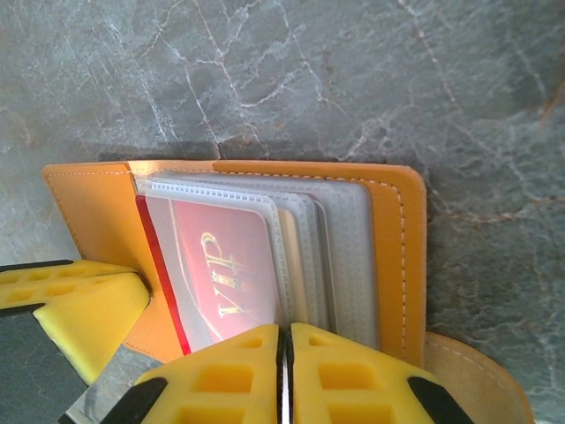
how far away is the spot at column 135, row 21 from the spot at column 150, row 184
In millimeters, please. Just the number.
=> 48
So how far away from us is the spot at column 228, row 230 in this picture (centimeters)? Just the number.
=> 9.1
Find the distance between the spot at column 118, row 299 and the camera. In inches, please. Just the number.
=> 5.4
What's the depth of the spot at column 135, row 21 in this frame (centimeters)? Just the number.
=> 10.2
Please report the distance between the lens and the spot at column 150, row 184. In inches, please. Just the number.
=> 4.1
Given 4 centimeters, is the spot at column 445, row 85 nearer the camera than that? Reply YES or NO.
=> NO
